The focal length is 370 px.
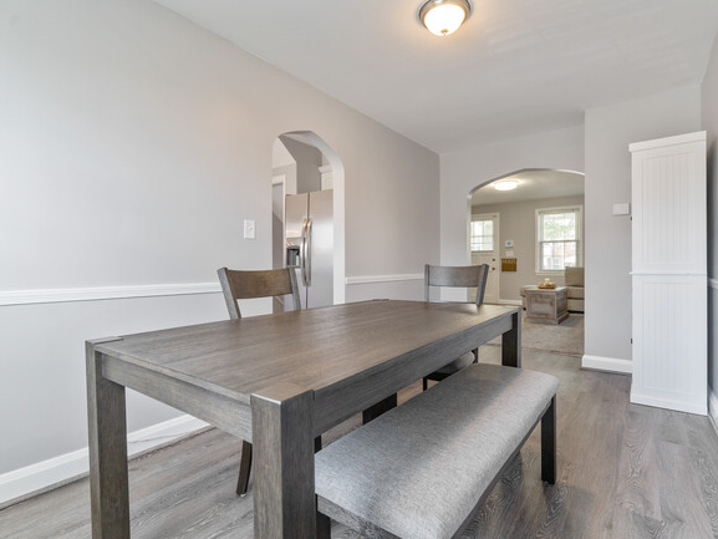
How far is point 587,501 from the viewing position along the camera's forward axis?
1.43 m

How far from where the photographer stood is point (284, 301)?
434 centimetres

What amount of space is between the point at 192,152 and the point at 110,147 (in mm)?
420

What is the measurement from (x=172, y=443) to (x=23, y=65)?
6.30ft

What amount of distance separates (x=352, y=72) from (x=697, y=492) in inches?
121

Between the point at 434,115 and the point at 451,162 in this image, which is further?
the point at 451,162

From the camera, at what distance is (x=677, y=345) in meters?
2.32

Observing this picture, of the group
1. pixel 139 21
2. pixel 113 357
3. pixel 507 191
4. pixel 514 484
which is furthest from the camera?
pixel 507 191

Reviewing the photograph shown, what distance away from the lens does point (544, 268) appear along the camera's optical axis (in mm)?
8322

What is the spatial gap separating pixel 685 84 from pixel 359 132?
2658 mm

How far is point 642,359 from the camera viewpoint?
244 cm

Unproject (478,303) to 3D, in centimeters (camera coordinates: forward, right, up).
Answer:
(196, 65, -18)

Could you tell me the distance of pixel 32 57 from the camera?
1655 millimetres

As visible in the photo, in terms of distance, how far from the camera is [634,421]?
2.16 metres

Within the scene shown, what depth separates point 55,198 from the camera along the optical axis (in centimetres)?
171

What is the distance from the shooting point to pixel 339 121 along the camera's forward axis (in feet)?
10.6

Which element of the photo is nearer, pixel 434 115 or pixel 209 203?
pixel 209 203

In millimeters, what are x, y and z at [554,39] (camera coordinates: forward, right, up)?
(2285, 1242, 1460)

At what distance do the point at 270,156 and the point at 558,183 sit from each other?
19.8ft

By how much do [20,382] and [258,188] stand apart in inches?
62.3

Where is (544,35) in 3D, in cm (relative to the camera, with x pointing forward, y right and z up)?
(225, 116, 146)

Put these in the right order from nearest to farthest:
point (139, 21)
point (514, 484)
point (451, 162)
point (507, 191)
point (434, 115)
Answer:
point (514, 484), point (139, 21), point (434, 115), point (451, 162), point (507, 191)

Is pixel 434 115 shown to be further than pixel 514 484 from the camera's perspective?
Yes
